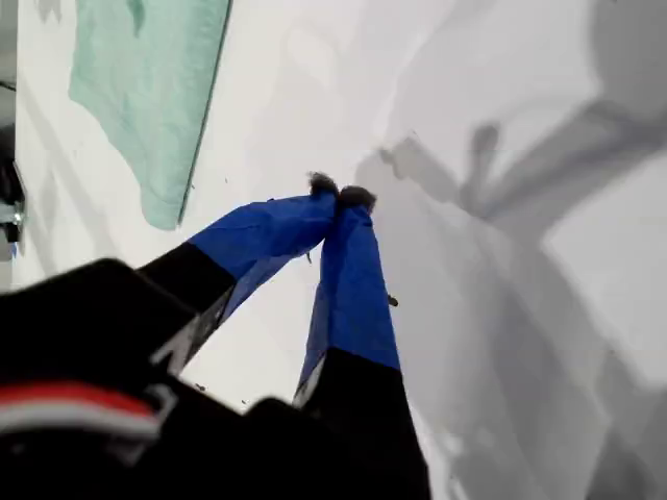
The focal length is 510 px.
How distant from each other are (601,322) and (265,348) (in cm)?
16.8

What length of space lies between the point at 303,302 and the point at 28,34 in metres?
0.43

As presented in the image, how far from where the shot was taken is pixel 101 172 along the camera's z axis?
0.40 m

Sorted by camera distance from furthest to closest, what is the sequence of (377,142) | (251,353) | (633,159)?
(251,353), (377,142), (633,159)

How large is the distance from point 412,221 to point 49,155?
423mm

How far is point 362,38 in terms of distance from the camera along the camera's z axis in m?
0.19

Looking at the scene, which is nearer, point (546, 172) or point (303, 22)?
point (546, 172)

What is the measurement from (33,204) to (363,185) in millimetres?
482

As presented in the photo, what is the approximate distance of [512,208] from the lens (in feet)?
0.52

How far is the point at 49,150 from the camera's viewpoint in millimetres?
479

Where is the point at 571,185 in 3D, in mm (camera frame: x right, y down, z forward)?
(68, -18, 145)

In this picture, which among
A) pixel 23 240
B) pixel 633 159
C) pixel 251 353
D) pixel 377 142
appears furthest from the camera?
pixel 23 240

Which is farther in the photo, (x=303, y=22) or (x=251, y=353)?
(x=251, y=353)

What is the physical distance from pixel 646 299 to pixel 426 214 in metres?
0.07

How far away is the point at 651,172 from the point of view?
0.430ft

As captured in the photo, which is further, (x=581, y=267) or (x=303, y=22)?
(x=303, y=22)

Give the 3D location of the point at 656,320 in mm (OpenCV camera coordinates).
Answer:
(86, 19, 136)

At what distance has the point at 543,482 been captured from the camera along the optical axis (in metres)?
0.17

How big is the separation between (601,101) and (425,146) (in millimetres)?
56

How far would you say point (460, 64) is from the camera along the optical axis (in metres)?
0.16

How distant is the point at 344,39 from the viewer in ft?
0.64

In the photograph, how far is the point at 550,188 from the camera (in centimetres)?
14.9

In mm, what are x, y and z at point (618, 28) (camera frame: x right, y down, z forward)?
(73, -56, 131)
